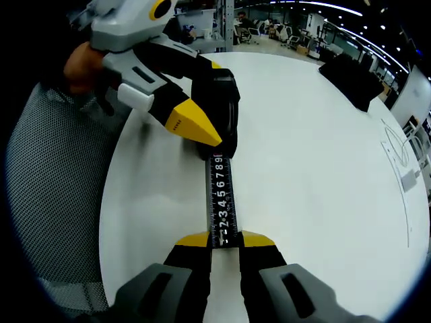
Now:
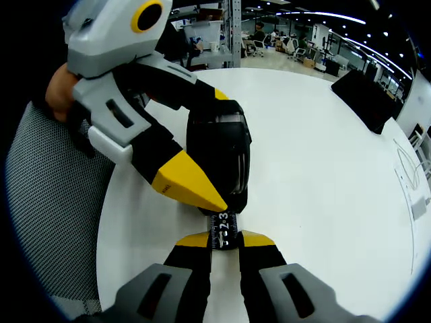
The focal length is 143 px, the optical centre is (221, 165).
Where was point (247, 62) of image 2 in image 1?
[239, 49]
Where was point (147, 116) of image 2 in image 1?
[163, 77]
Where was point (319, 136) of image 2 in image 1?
[304, 106]
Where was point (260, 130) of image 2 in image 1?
[250, 99]
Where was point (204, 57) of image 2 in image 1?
[197, 43]
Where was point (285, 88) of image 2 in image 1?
[274, 69]
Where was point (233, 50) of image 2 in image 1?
[225, 37]
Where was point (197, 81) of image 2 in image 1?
[197, 55]
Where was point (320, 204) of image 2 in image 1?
[306, 157]
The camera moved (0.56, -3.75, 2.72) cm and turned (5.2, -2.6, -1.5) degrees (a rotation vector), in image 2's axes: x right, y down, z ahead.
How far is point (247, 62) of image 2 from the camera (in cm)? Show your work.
Match in image 1: (239, 49)
Lens distortion: too large to triangulate
Depth: about 268.6 cm
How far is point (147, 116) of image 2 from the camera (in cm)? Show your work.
Match in image 1: (163, 77)
Lens distortion: too large to triangulate
Depth: about 8.0 cm
